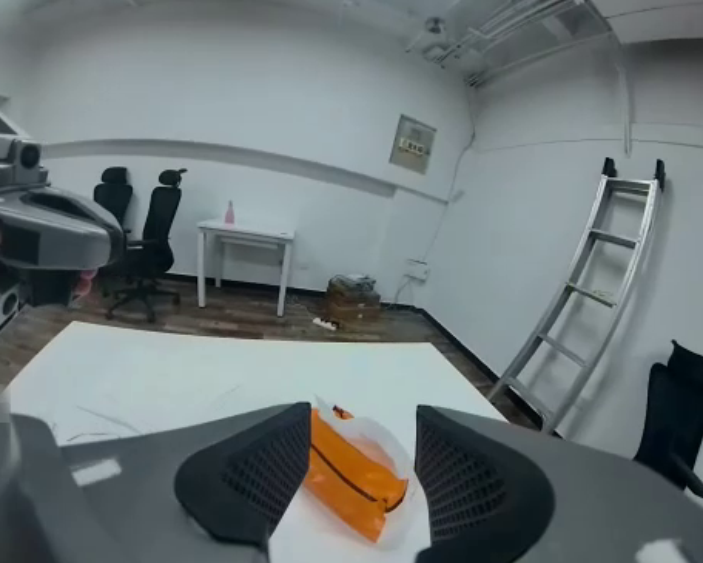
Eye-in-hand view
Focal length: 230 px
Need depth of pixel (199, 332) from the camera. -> Around 1.587 metres.
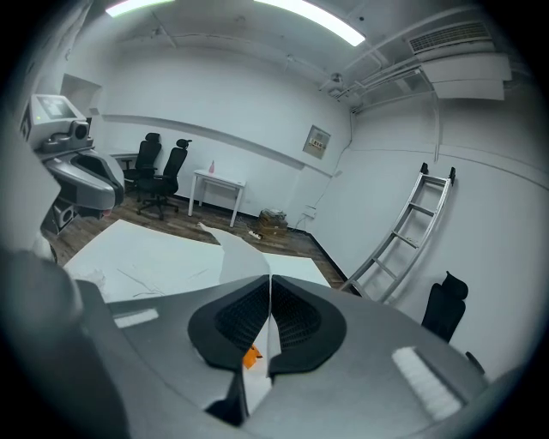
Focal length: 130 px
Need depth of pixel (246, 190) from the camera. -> Around 2.334 metres.
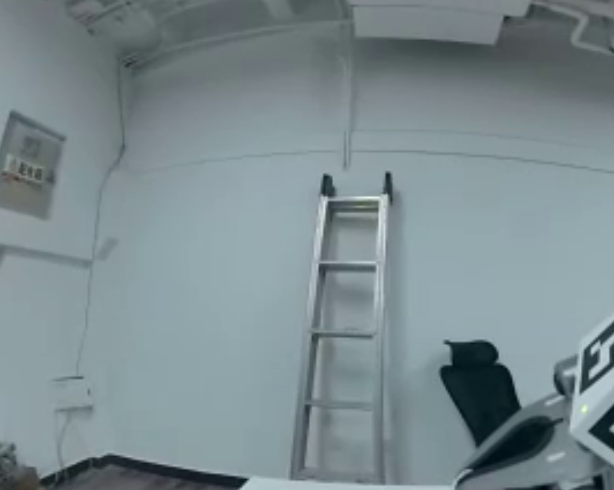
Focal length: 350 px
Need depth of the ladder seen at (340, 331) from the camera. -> Around 1.636 metres.
